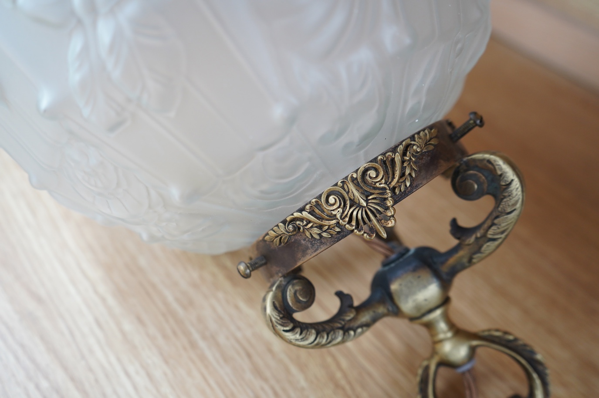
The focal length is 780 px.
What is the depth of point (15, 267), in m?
0.375
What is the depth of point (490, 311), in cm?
36.6
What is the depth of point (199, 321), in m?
0.357
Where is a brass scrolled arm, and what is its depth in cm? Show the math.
Pixel: (323, 331)
Endpoints: (262, 309), (395, 311)
Size in pixels = sqrt((395 - 262)^2 + (311 - 309)^2) = 133 px
True size ≈ 5.0 cm
Depth = focal length * true size / size in pixels = 780 * 5.0 / 133 = 29.3 cm
